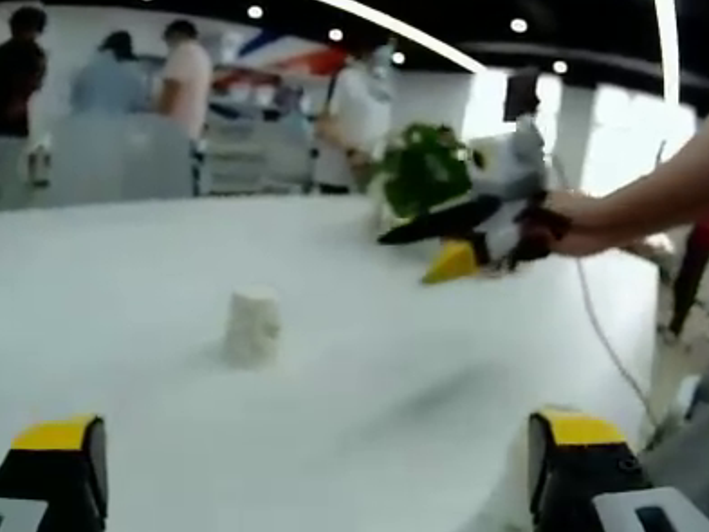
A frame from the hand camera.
the spot at (181, 206) z distance from camera:
39.7 inches.
camera depth of the spot at (201, 56):
81.0 inches.
camera-nearest of the spot at (26, 350) and the spot at (587, 338):
The spot at (26, 350).
viewer distance to the spot at (157, 181):
40.8 inches.
distance between the spot at (26, 350) and the spot at (157, 181):
33.1 inches.
